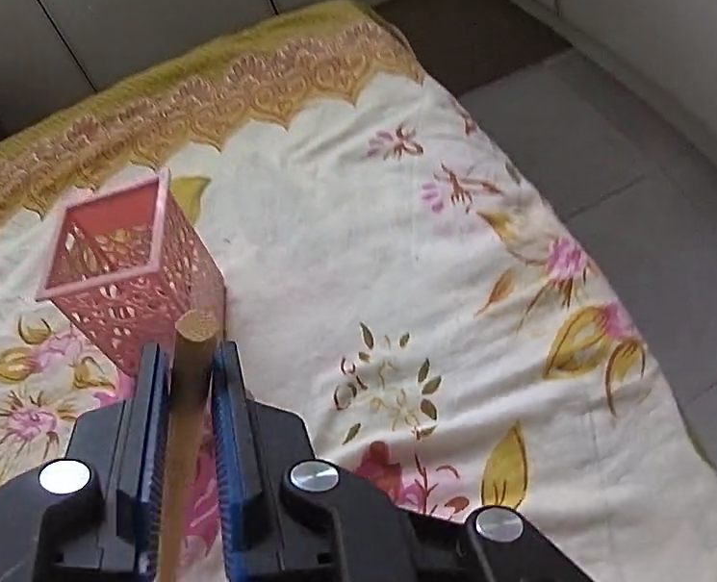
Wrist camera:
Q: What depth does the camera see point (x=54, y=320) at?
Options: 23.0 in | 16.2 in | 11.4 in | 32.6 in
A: 16.2 in
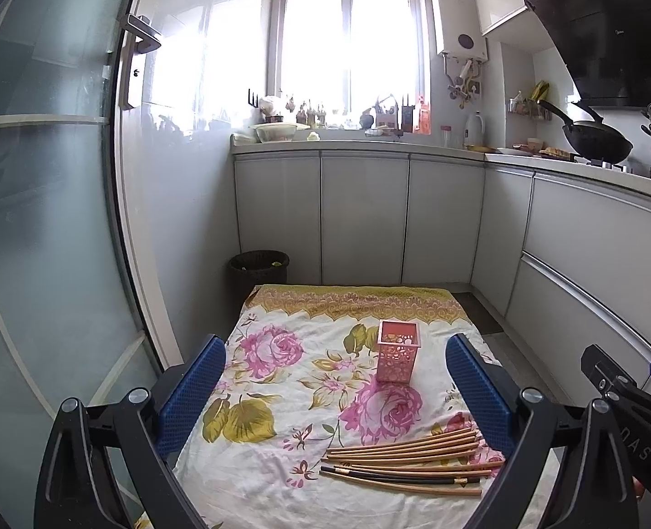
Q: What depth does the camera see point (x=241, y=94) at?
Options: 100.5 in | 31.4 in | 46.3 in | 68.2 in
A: 46.3 in
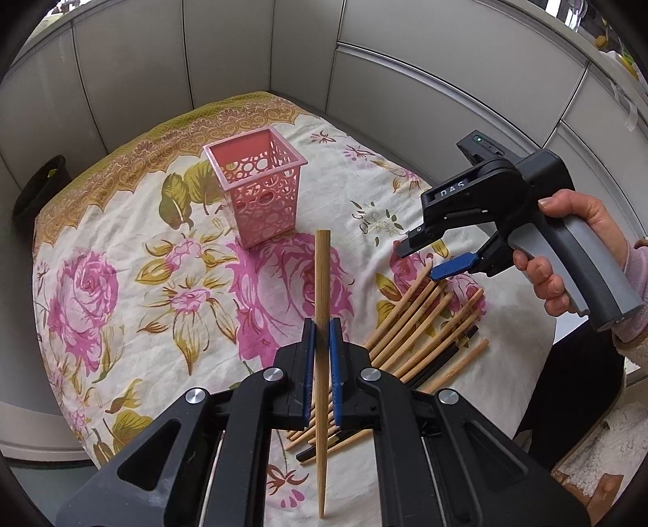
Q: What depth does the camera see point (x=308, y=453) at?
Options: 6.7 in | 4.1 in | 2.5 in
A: 6.7 in
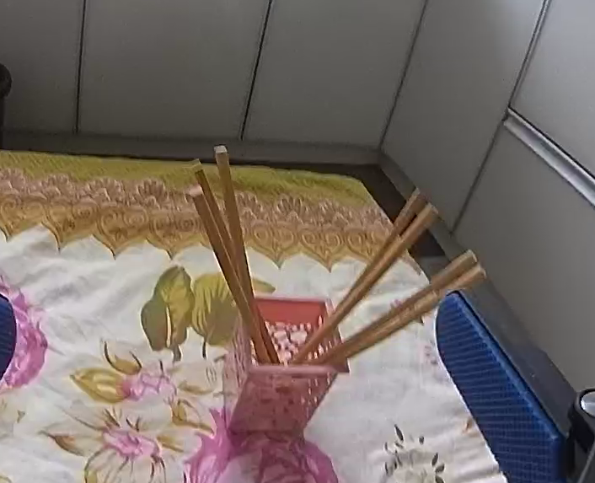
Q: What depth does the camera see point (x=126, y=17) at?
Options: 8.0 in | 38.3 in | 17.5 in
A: 38.3 in
